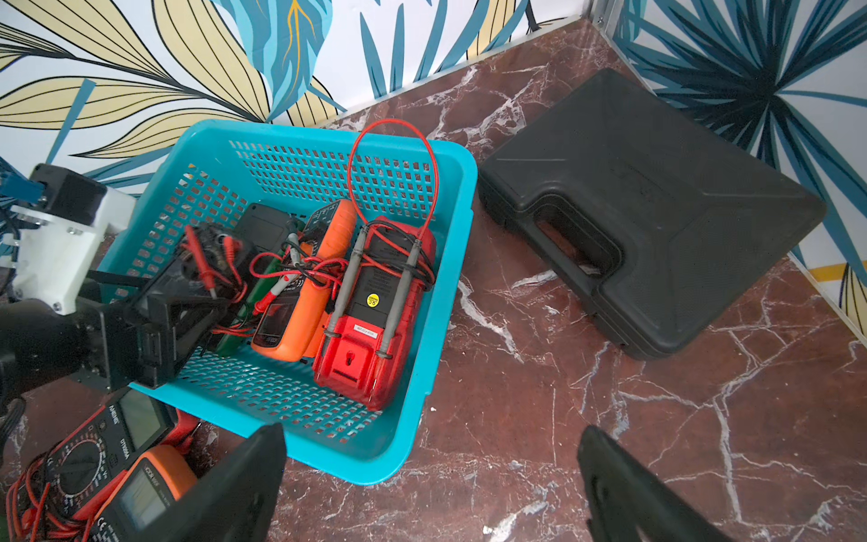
Prompt: Is the basket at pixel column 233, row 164 leftward or rightward of the gripper?
Response: Left

Prompt: Gripper-to-black case at pixel column 678, row 213 alignment offset, please. Answer in centimetres.
Response: Right: 21.7 cm, then up: 0.9 cm

Prompt: State whether the orange multimeter at pixel column 287, row 337 appears left or right of the gripper.
Response: Left

Prompt: Up or down in my own frame, to aim at the basket?
Response: Up

Prompt: From the fingertips, how far forward (along the gripper axis) is the basket? Answer in centimetres.
Response: 33.8 cm

Prompt: Compute the distance along the gripper's forward axis from the finger tips to the black case at pixel column 678, row 213. Answer in centimetres.
Response: 19.4 cm

